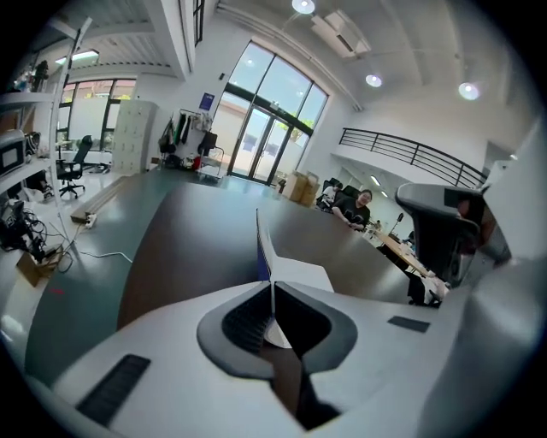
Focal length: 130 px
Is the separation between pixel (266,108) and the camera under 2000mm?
No.
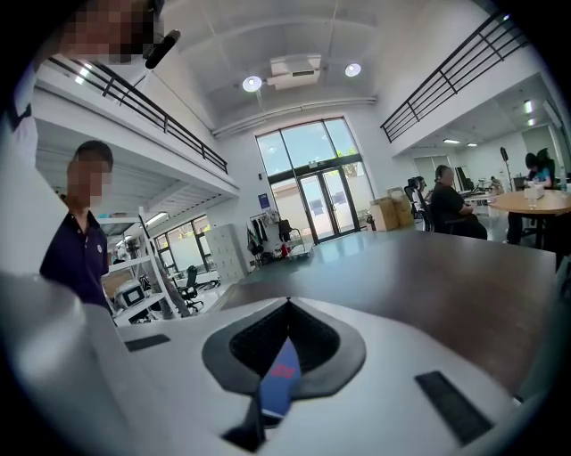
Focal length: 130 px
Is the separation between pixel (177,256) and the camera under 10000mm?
Yes.
